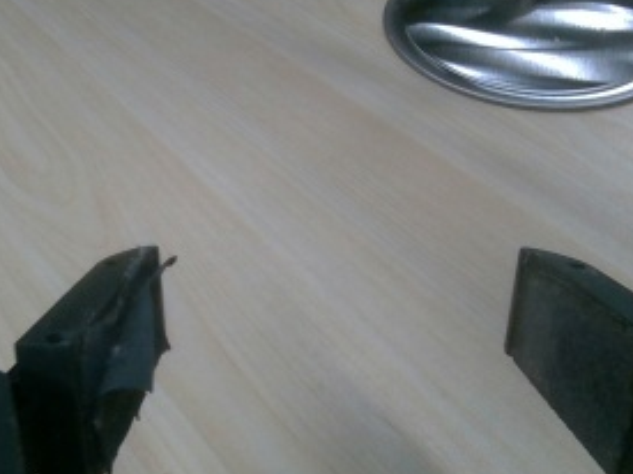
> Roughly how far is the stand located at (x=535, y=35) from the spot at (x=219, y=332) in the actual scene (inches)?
The distance of the stand located at (x=535, y=35) from the spot at (x=219, y=332) is about 8.1 in.
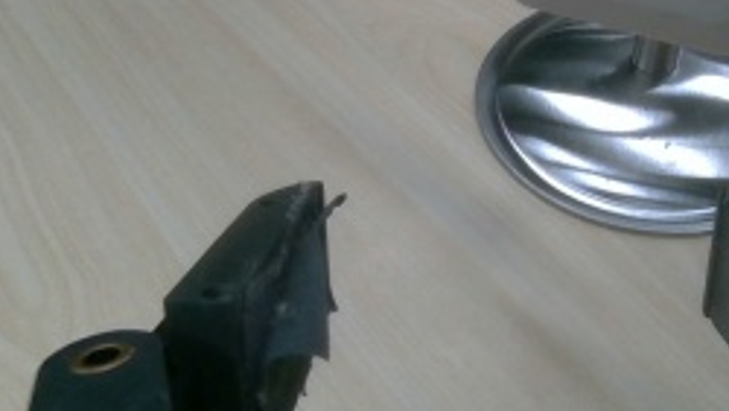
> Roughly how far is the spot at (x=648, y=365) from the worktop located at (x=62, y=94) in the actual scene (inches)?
The distance of the spot at (x=648, y=365) from the worktop located at (x=62, y=94) is about 11.0 in.
